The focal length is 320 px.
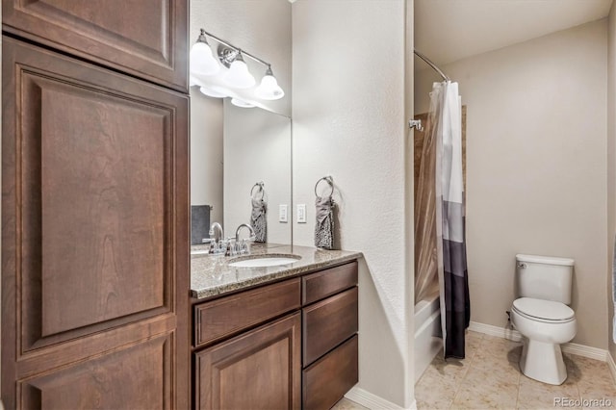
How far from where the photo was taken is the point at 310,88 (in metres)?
2.11

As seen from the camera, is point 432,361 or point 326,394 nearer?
point 326,394

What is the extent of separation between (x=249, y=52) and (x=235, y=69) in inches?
9.3

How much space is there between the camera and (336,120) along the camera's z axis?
1971 mm

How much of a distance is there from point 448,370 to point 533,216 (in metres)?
1.44

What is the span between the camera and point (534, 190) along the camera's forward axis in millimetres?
2604

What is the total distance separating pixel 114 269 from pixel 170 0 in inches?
31.5

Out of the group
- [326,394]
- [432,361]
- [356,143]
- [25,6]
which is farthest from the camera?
[432,361]

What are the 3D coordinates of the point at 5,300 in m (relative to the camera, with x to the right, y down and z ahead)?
(-0.62, 0.20, 0.65)

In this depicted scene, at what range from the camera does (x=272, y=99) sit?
207 centimetres

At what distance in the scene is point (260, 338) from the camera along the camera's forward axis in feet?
4.05

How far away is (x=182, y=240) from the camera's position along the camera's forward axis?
98cm

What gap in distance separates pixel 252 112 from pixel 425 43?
171 cm

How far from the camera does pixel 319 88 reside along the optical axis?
2064mm

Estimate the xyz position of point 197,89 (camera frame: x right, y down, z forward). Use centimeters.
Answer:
(-60, -62, 171)

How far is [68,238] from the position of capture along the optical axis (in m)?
0.74

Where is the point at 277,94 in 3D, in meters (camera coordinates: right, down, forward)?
(-0.19, -0.71, 2.03)

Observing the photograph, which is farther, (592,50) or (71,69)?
(592,50)

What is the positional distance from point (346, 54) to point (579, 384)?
2583mm

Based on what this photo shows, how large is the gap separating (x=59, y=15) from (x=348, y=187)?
4.87 ft

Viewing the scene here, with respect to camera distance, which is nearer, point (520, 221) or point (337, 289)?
point (337, 289)

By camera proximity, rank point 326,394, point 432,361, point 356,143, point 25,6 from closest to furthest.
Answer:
point 25,6 → point 326,394 → point 356,143 → point 432,361

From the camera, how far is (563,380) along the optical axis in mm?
2064
